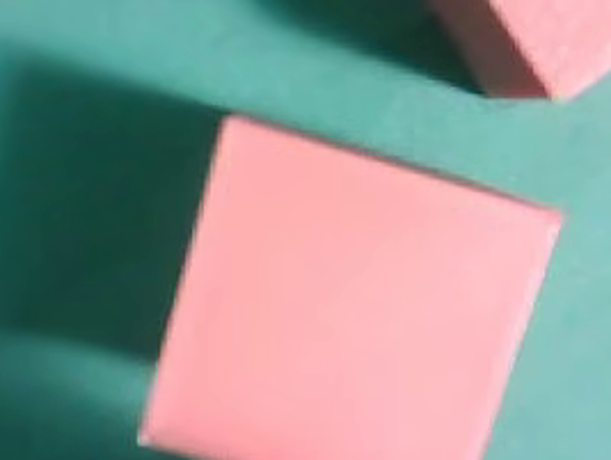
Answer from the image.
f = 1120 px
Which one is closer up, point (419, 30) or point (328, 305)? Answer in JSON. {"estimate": "point (328, 305)"}
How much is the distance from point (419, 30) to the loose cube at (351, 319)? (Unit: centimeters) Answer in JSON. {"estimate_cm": 4.1}
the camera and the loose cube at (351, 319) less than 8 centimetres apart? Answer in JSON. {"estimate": false}
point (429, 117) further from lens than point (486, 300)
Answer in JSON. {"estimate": true}
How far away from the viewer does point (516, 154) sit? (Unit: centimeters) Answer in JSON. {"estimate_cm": 12.7}
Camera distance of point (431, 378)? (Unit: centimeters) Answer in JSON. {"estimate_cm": 9.8}
